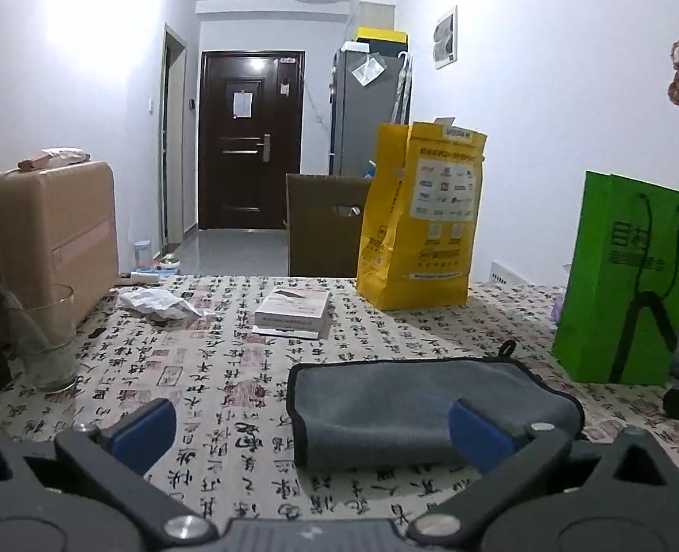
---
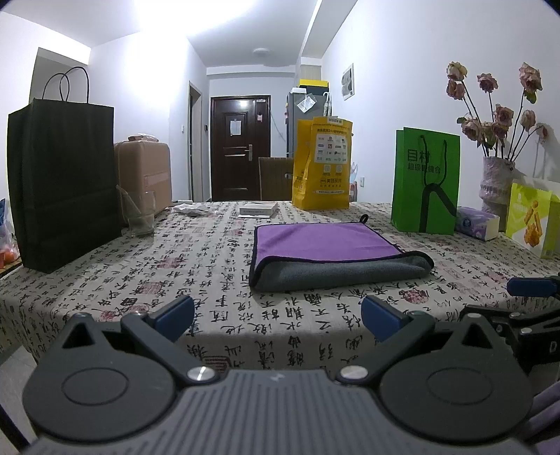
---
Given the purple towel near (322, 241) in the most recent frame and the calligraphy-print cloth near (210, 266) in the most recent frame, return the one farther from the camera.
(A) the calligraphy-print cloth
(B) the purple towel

B

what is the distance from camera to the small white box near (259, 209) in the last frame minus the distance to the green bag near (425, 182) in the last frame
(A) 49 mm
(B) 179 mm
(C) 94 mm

B

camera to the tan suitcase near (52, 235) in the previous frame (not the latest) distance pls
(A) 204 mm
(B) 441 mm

B

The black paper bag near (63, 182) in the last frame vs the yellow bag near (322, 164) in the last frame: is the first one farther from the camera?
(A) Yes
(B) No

B

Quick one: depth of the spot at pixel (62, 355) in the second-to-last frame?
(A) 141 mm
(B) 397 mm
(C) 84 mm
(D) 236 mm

B

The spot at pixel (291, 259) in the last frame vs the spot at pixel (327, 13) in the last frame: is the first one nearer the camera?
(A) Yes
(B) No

A

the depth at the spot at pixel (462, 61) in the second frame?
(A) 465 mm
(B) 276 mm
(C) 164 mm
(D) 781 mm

D

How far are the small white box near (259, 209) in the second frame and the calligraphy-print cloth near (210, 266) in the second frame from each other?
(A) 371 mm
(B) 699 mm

A

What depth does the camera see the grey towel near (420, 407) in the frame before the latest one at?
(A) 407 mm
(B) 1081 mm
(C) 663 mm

A

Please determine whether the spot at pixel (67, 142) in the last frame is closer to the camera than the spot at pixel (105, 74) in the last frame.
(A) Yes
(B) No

A

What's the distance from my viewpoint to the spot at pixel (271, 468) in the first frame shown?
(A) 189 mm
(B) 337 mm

B

